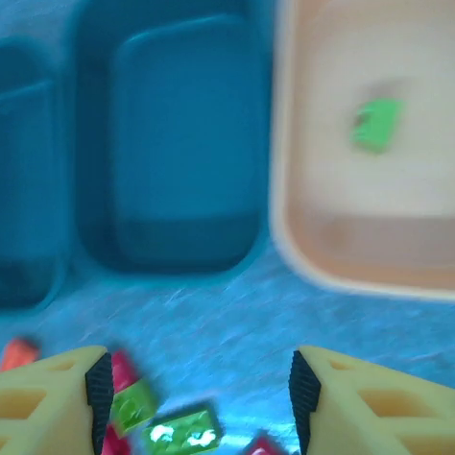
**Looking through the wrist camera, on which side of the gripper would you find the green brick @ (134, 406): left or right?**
Left.

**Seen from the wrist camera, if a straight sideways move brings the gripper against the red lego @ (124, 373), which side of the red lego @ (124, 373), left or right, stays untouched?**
Left.

